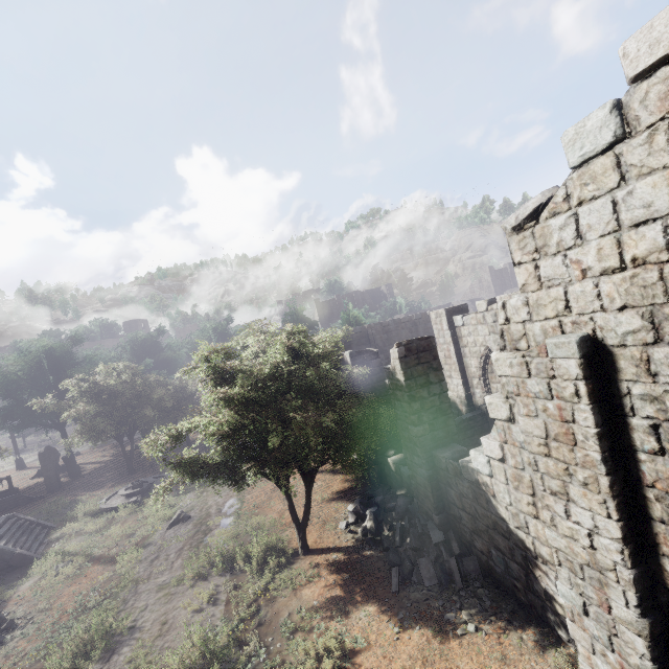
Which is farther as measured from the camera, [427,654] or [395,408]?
[395,408]

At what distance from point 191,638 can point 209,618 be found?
69cm

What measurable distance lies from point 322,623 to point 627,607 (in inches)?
256

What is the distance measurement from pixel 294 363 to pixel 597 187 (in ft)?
28.8

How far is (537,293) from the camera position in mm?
5250

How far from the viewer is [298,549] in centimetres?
1164

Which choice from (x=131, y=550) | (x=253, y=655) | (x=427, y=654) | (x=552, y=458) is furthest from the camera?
(x=131, y=550)

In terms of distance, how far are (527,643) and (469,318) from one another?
10.5 m

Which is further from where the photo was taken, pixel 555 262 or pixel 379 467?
pixel 379 467

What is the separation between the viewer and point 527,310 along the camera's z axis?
5.51 meters

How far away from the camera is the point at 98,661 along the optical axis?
881cm

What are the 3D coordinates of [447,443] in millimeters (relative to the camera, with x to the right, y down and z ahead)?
(3356, 3232, 9898)

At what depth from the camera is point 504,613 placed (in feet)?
24.2

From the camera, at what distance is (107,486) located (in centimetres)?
2488

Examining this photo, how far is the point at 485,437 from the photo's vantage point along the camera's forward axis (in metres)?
7.30

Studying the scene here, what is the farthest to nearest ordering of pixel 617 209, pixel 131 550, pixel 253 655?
pixel 131 550, pixel 253 655, pixel 617 209

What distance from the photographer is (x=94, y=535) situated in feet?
55.4

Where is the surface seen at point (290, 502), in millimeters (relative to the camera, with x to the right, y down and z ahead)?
(-1507, 5690, 11344)

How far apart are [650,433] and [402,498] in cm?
895

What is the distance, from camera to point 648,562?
15.2 ft

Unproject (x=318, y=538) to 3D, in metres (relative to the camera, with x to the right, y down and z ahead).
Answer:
(-0.58, 7.27, 11.91)

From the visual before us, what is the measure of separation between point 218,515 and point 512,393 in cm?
1477

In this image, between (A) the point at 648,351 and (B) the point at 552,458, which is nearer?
(A) the point at 648,351
